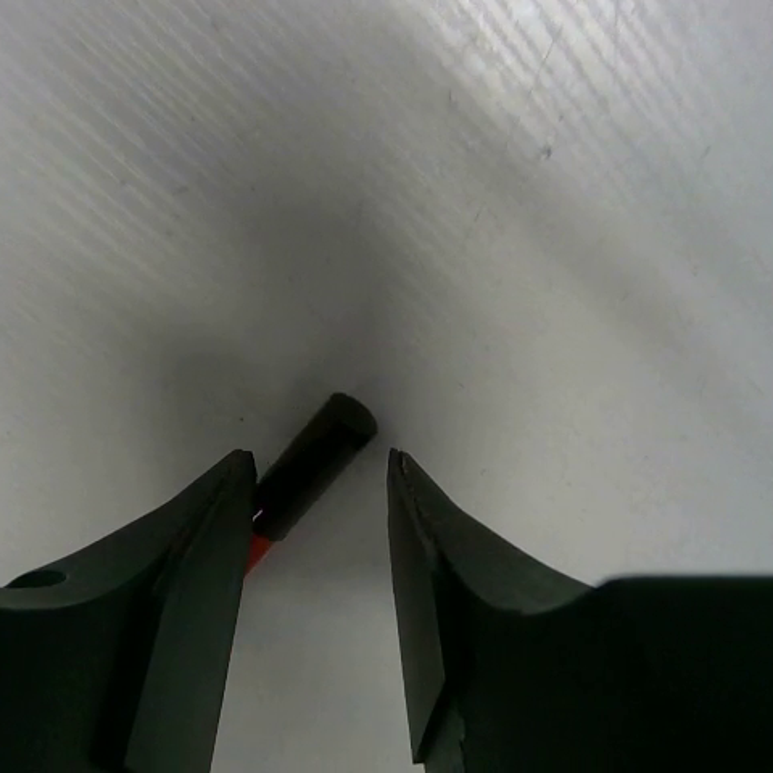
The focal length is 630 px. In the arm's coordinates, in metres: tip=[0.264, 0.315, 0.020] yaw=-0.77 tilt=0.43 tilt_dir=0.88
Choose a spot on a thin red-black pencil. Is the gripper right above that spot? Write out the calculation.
Thin red-black pencil: pixel (316, 456)
Where the gripper would land: (320, 466)
Gap right in the picture ~ -0.001 m
Gap up in the picture ~ 0.003 m
Picture right, in the arm's axes = (cos(yaw), sin(yaw)) = (cos(-0.77), sin(-0.77)) = (0.718, -0.696)
Picture up, in the arm's axes = (-sin(yaw), cos(yaw)) = (0.696, 0.718)
Move = gap right * picture right + gap up * picture up = -0.001 * (0.718, -0.696) + 0.003 * (0.696, 0.718) = (0.001, 0.003) m
Target = tip + move = (0.264, 0.315) + (0.001, 0.003) = (0.265, 0.318) m
Distance to move = sqrt(0.001**2 + 0.003**2) = 0.003 m
Lined up (within 0.02 m)? 0.003 < 0.02, so yes
